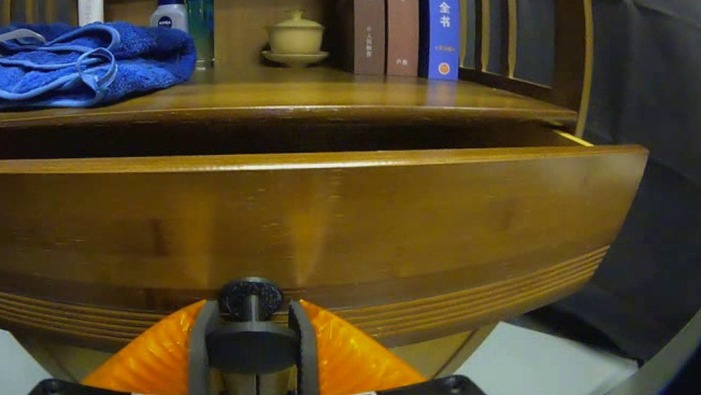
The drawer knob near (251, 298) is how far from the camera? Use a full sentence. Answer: Relative to the camera, the drawer knob near (251, 298) sits at a depth of 13.0 cm.
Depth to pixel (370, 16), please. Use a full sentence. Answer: The camera is separated from pixel (370, 16) by 33.5 cm.
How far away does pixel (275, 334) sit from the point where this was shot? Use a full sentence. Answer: Pixel (275, 334) sits 10.6 cm from the camera.
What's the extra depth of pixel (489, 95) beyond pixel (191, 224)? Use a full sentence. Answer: The depth of pixel (489, 95) minus the depth of pixel (191, 224) comes out to 16.4 cm.
